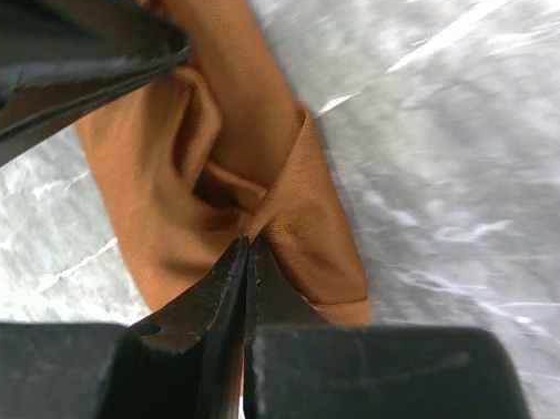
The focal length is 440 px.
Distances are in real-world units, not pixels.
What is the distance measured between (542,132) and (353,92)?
2.00 inches

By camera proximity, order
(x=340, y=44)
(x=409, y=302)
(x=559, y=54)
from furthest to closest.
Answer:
(x=409, y=302) > (x=340, y=44) > (x=559, y=54)

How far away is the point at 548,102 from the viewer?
109 millimetres

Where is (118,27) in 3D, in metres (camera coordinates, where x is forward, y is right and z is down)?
(0.117, -0.045, -0.050)

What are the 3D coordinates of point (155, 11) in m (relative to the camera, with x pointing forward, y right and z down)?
(0.131, -0.038, -0.061)

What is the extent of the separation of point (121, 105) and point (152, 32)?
32 millimetres

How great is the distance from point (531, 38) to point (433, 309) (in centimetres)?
8.4

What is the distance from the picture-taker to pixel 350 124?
0.133 meters

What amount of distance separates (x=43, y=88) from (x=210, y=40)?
63mm

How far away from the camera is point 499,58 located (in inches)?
4.34

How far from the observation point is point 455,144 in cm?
12.2

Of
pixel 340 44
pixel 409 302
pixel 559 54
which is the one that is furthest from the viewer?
pixel 409 302

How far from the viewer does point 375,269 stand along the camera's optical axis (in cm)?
14.7

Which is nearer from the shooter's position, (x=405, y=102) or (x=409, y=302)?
(x=405, y=102)

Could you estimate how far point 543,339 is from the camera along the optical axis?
13.1 cm

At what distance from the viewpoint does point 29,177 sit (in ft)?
0.701

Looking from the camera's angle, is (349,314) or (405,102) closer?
(405,102)

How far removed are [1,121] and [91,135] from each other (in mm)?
80

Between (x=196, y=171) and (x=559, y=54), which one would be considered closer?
(x=559, y=54)

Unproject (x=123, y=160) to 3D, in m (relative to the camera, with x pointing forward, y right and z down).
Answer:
(0.155, -0.057, -0.018)

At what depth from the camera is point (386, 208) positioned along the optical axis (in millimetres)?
138

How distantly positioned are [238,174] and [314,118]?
1.27 inches

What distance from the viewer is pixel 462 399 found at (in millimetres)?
31
